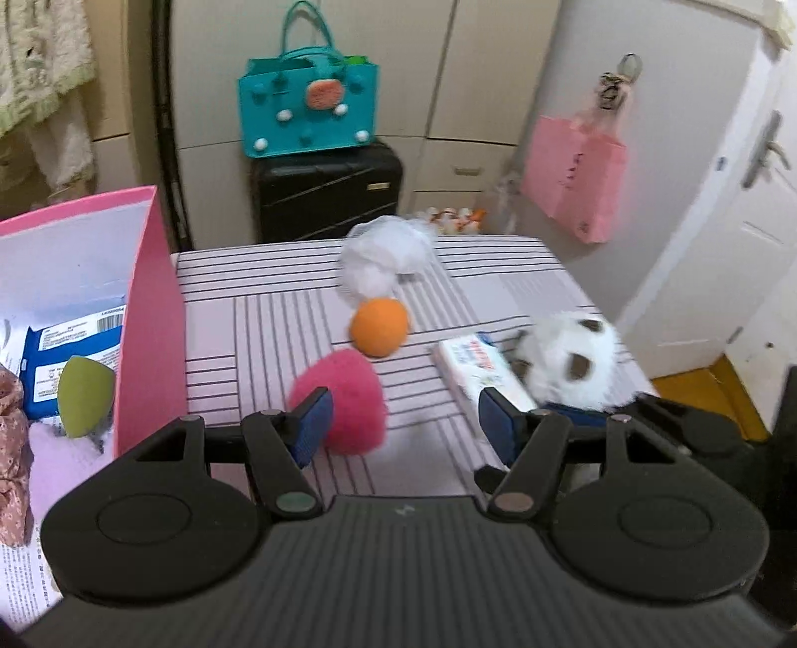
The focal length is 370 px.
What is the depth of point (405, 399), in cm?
25.0
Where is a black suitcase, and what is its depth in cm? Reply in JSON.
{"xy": [319, 194], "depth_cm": 78.8}
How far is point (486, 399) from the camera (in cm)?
13.3
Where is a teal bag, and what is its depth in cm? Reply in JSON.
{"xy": [303, 99], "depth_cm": 66.2}
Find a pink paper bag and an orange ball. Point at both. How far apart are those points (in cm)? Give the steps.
Pink paper bag: pixel (574, 172), depth: about 83.6 cm
Orange ball: pixel (380, 322), depth: about 25.3 cm
Gap in the image plane: about 57.7 cm
Depth gap = 83.6 - 25.3 = 58.3 cm
Distance = sqrt(gap in the image plane^2 + depth gap^2) = sqrt(57.7^2 + 58.3^2) = 82.0 cm
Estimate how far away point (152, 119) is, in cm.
83.8
